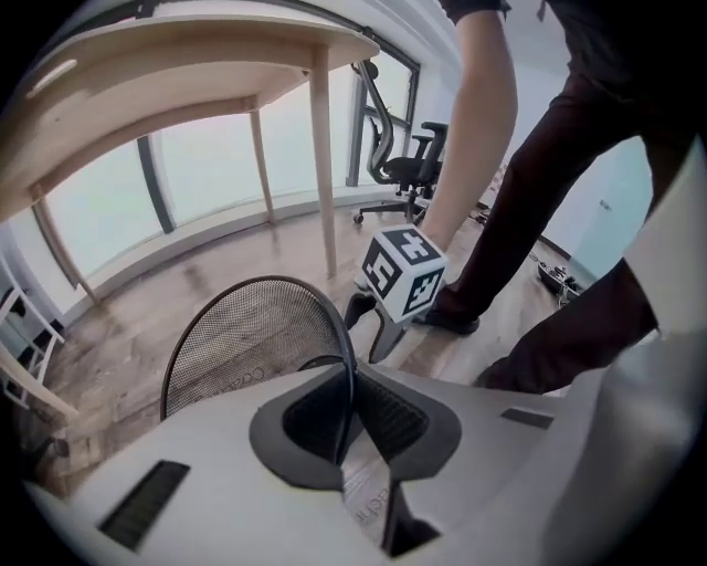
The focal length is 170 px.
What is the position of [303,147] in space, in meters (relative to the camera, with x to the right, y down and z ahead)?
(-0.410, -1.148, 1.148)

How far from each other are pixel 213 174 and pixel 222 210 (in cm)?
27.6

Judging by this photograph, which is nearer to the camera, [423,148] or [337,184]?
[423,148]

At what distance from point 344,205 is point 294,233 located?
0.695m

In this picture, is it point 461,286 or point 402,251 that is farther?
point 461,286

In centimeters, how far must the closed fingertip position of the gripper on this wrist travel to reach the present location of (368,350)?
36.8

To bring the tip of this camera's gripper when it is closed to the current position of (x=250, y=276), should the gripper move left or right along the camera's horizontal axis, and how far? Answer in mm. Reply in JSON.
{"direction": "left", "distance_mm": 430}

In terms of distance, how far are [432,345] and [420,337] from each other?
45 mm

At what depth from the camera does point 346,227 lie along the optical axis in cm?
104.9

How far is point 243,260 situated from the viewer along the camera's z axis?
709 millimetres

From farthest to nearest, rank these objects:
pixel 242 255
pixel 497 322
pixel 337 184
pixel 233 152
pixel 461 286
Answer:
pixel 337 184
pixel 233 152
pixel 242 255
pixel 497 322
pixel 461 286

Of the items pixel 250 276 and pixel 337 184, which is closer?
pixel 250 276

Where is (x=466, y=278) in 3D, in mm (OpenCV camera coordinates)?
(327, -15, 421)

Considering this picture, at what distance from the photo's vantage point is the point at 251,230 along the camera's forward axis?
93.7 cm

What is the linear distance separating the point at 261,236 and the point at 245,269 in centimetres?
31.7

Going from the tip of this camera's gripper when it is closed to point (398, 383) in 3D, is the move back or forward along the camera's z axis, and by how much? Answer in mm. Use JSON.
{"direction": "back", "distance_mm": 29}

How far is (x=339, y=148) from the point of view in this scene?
137.5 cm

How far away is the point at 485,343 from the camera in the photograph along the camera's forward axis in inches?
19.05

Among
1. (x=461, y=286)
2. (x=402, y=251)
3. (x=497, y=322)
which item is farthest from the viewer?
(x=497, y=322)

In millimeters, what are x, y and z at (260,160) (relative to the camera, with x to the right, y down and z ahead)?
(-519, -695, 747)

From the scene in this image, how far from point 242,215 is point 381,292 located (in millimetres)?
1147

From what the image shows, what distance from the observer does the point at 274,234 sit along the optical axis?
2.967ft

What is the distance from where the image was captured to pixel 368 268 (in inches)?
7.52

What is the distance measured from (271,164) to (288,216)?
49.7 cm

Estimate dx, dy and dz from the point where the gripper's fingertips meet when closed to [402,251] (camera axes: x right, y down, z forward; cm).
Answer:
(4.1, -8.4, 4.5)

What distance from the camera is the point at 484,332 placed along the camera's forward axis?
520 mm

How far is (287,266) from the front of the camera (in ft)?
2.298
